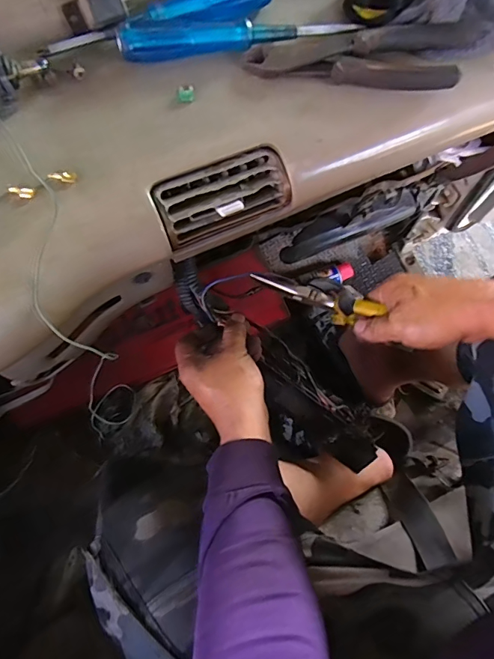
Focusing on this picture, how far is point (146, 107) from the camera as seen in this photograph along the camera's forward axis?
1.123 feet

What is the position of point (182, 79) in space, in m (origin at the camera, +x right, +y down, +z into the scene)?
(-0.052, -0.200, 0.349)

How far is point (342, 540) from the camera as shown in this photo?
2.090 feet

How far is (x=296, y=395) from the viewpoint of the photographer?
1.860 feet

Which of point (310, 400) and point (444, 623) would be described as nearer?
point (444, 623)

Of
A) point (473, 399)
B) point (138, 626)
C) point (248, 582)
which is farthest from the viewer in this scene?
point (473, 399)

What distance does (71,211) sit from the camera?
0.305m

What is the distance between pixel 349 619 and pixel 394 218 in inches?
23.40

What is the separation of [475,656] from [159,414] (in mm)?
588

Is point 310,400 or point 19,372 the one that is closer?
point 19,372

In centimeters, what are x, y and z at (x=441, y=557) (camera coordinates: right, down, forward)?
(25.9, 30.2, 57.9)

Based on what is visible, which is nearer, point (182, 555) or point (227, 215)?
point (227, 215)

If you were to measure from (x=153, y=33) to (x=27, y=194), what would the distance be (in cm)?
15.7

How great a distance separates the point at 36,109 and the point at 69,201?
0.287ft

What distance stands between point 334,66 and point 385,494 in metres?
0.605

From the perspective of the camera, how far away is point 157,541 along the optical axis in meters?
0.393

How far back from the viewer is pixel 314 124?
34.5cm

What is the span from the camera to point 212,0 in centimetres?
34.6

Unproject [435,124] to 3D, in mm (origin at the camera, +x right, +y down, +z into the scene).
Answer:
(157, -171, 365)

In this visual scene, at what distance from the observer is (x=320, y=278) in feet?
2.894

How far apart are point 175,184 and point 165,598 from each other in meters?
0.347

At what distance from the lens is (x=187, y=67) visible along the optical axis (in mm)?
352

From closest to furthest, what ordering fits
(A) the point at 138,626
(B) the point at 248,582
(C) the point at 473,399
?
(B) the point at 248,582, (A) the point at 138,626, (C) the point at 473,399
